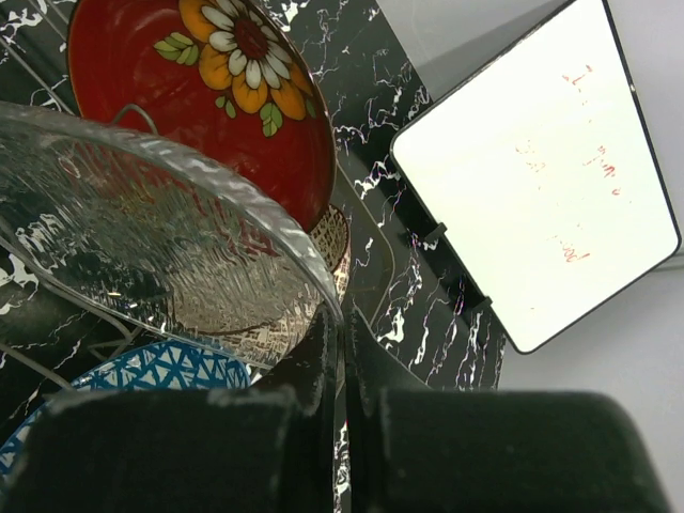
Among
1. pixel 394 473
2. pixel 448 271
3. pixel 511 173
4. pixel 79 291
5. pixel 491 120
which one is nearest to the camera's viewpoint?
pixel 394 473

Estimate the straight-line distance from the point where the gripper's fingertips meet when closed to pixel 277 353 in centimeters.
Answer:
6.2

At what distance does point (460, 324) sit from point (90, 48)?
518mm

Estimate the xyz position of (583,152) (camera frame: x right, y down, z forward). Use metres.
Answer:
(0.306, -0.141, 0.536)

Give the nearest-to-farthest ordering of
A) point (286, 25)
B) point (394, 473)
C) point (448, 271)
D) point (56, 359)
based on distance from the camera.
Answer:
point (394, 473)
point (56, 359)
point (286, 25)
point (448, 271)

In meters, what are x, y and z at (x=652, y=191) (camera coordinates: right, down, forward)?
(0.428, -0.097, 0.578)

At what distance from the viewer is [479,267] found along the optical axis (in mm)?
579

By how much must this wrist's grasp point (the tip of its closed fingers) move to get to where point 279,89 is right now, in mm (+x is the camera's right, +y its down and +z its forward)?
(-31, -103, 53)

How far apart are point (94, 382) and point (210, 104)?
0.519 ft

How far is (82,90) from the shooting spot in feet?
0.750

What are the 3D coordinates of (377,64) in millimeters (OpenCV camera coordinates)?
(41, -255, 541)

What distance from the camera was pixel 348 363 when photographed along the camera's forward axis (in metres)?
0.094

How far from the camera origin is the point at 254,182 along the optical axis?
0.791 ft

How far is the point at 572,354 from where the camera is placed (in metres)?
0.659

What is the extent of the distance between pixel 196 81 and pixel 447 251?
1.465 feet

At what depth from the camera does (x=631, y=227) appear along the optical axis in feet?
1.956

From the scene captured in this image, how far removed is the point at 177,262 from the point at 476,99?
1.385ft

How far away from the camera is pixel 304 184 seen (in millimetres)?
230

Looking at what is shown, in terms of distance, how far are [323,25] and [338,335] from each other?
45.6cm

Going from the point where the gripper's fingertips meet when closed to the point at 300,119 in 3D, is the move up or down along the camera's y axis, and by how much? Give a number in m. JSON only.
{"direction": "up", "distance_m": 0.089}

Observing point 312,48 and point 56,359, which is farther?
point 312,48

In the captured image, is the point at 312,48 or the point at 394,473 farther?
the point at 312,48

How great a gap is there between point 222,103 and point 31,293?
0.500 ft

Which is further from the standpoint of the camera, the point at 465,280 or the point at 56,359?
the point at 465,280

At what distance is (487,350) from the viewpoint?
64.1cm

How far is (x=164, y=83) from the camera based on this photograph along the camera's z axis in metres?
0.219

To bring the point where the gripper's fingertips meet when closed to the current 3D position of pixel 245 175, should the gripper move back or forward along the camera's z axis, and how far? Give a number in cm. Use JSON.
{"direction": "forward", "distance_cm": 9.1}
